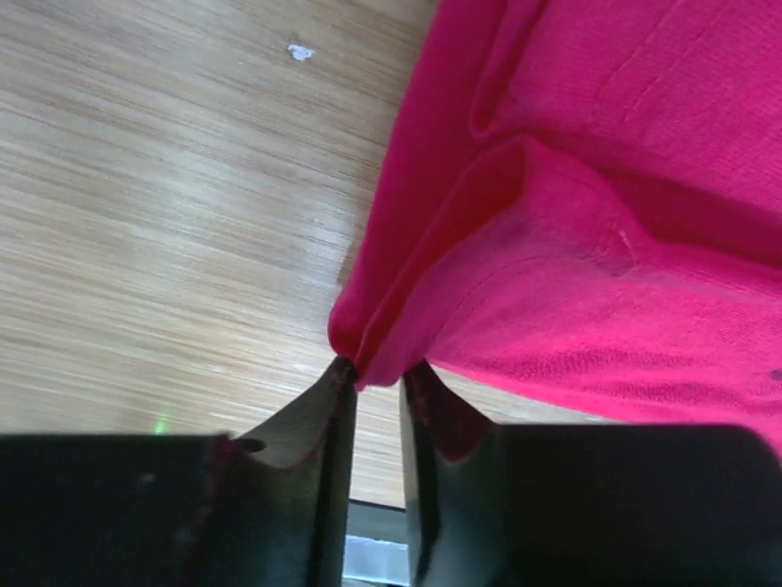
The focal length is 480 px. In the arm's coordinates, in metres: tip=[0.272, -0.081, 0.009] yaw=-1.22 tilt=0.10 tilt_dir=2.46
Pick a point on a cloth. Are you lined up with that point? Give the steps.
Cloth: at (571, 245)
Spot straight below the gripper: (381, 355)
Gap right in the image ≈ 0.040 m
Gap up in the image ≈ 0.059 m
Image right, in the arm's axes = (cos(yaw), sin(yaw)) = (cos(-1.22), sin(-1.22)) = (0.344, -0.939)
Image up, in the arm's axes = (-sin(yaw), cos(yaw)) = (0.939, 0.344)
Move = gap right · image right + gap up · image up = 0.040 · (0.344, -0.939) + 0.059 · (0.939, 0.344) = (0.069, -0.017) m
Goal = tip + move = (0.272, -0.081) + (0.069, -0.017) = (0.341, -0.098) m
Length of the move = √(0.069² + (-0.017)²) = 0.071 m
Lined up (within 0.02 m)? 0.071 ≥ 0.02, so no
